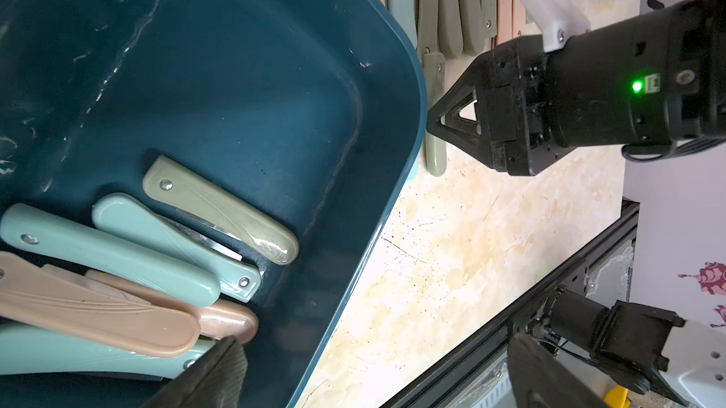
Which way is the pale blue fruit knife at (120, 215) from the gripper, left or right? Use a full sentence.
Relative to the gripper, the pale blue fruit knife at (120, 215) is on the left.
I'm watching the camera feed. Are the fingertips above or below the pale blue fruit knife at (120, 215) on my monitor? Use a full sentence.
In the shot, the fingertips are below the pale blue fruit knife at (120, 215).
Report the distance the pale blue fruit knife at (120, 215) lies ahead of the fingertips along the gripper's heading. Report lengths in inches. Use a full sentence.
The along-axis distance from the fingertips to the pale blue fruit knife at (120, 215) works out to 2.5 in.
